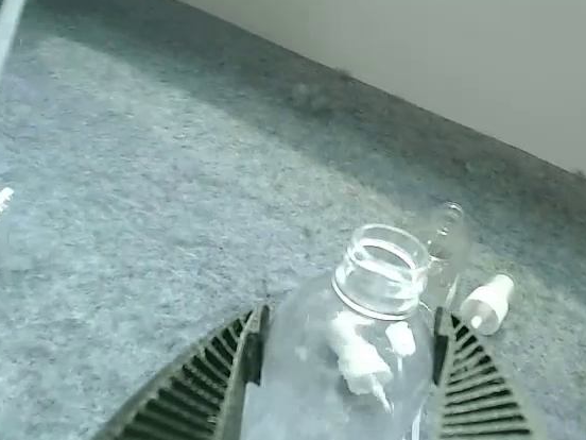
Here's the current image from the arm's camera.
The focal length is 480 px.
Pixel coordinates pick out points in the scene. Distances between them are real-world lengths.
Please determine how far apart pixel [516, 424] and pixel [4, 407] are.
207 millimeters
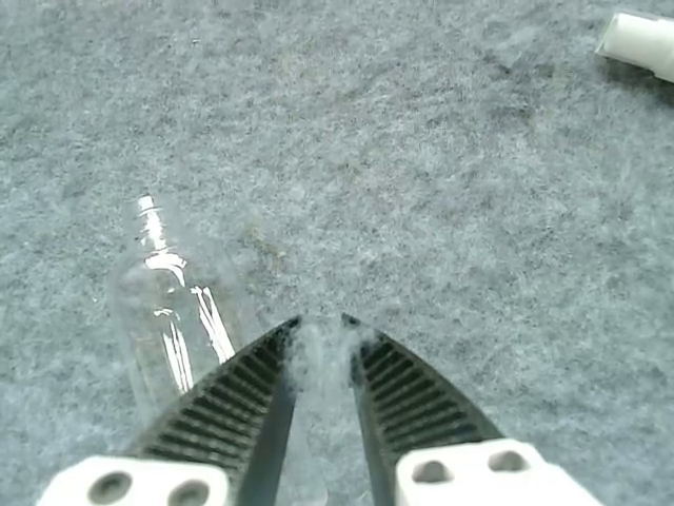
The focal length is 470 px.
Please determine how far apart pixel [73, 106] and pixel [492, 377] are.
204 millimeters
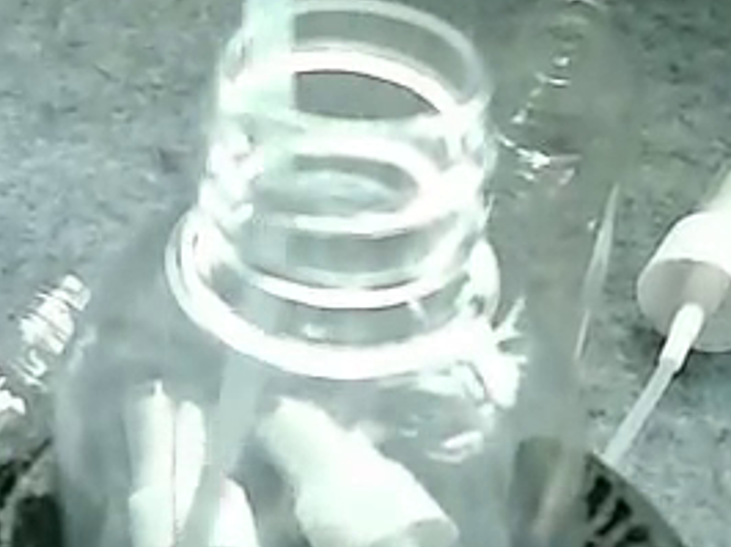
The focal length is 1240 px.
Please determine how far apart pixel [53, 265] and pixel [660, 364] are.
123 millimeters
